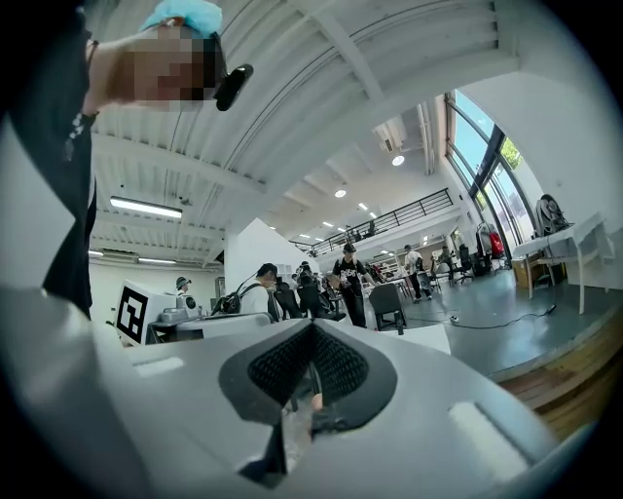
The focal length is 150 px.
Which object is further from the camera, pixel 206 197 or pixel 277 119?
pixel 206 197

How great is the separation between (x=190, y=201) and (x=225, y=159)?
28.94 inches

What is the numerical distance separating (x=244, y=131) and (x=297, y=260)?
4.47 m

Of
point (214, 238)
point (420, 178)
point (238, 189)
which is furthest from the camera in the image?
point (420, 178)

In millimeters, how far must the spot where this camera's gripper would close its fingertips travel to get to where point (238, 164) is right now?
2118

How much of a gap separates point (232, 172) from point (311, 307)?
2.17 m

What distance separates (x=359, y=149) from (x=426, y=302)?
5464 mm

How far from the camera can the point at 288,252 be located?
5103 mm

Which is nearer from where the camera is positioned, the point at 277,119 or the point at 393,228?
the point at 277,119

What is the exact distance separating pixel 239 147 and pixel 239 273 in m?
2.61

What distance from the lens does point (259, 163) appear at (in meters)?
1.71

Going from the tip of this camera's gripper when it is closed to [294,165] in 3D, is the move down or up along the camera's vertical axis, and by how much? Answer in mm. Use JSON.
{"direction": "up", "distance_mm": 1095}

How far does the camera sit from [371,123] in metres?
1.15

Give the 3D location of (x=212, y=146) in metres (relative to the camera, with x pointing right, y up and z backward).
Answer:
(-1.130, 1.141, -1.285)

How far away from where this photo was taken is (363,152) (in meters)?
5.01

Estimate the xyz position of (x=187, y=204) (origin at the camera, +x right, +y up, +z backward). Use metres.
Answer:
(-1.687, 0.582, -1.592)

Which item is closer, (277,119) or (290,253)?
(277,119)

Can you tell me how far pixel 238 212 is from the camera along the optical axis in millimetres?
2556

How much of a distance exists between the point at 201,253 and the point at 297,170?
4099mm

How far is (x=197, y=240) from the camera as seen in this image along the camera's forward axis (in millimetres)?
3294

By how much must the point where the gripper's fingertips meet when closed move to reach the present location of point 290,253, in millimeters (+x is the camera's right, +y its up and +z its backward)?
(-769, -181, -5071)

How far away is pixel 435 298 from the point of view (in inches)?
110.25

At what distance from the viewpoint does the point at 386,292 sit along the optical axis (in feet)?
5.83

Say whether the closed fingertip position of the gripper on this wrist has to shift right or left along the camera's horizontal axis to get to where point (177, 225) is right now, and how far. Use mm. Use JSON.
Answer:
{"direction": "left", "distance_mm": 2877}

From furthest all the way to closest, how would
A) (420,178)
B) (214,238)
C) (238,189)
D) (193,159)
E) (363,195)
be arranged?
(363,195) → (420,178) → (214,238) → (238,189) → (193,159)

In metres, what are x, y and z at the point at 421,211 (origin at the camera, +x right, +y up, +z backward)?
(4.441, 1.471, -5.072)

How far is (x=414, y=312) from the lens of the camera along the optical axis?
245.6 cm
